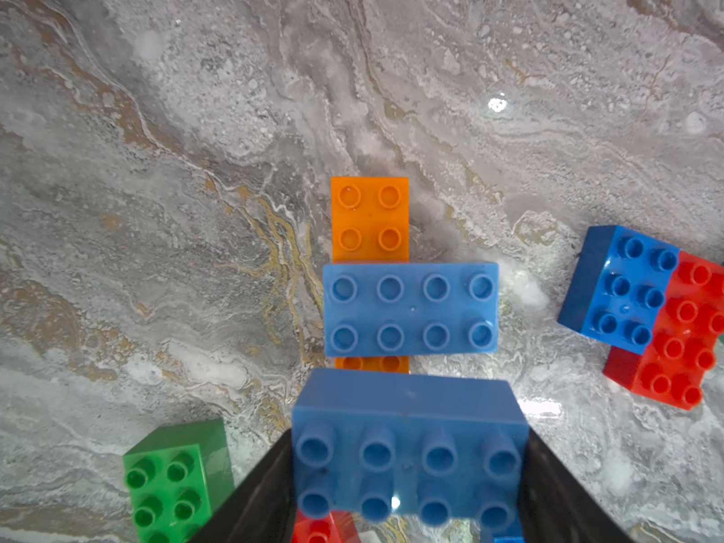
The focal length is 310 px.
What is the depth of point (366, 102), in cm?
14.1
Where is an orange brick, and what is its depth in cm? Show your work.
Position in the image: (370, 219)
Opposite edges: (331, 219), (409, 218)
Span in the image = √((409 − 331)² + (219 − 218)²) = 78 px
Actual span ≈ 3.1 cm
Depth = focal length × actual span / span in the image = 310 × 3.1 / 78 = 12.3 cm
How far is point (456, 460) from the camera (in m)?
0.077
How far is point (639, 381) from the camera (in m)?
0.138
